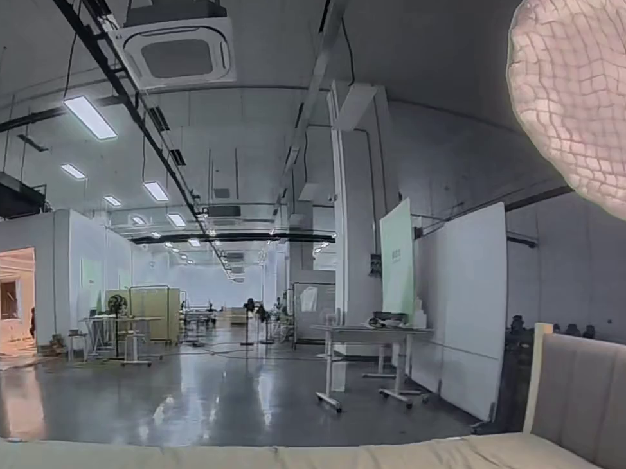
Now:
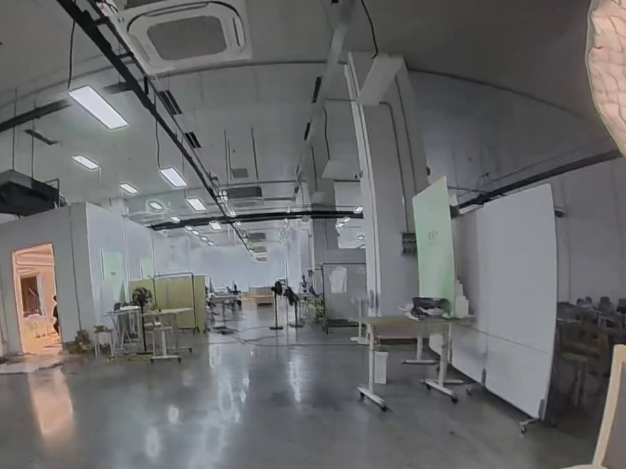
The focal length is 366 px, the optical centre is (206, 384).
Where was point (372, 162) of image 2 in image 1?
[346, 185]
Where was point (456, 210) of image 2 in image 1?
[420, 231]
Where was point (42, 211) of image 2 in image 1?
[28, 215]
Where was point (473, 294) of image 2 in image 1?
[432, 310]
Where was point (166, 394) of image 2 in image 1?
[135, 395]
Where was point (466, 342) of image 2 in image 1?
[424, 356]
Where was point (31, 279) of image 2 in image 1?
[11, 284]
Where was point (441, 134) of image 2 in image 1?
[416, 163]
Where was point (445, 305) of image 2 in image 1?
[403, 318]
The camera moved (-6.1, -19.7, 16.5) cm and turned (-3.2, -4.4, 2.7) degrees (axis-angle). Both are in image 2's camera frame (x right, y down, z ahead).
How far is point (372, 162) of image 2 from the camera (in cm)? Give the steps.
Same point in image 1: (346, 185)
Lens distortion: too large to triangulate
Depth by eye ≈ 466.2 cm
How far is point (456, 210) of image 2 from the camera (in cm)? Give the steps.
Same point in image 1: (420, 231)
Lens distortion: too large to triangulate
Depth by eye ≈ 317.4 cm
